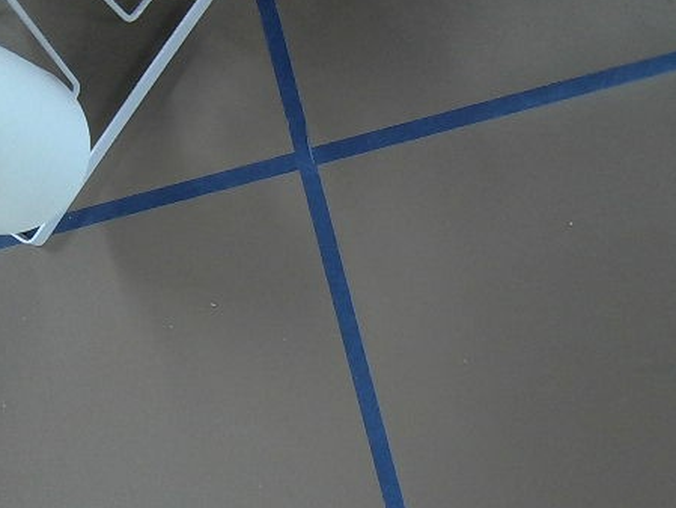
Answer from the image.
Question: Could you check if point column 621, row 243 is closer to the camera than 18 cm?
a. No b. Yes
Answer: a.

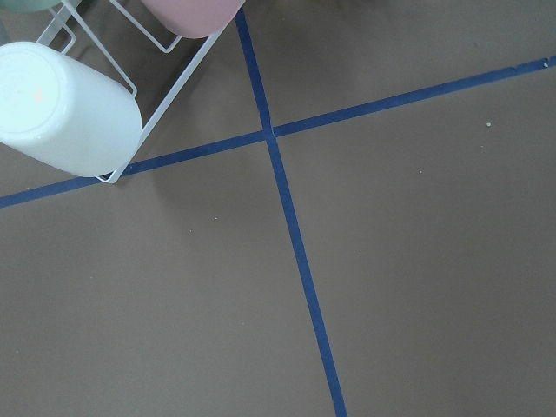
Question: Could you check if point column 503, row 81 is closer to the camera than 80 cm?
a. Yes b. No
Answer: a.

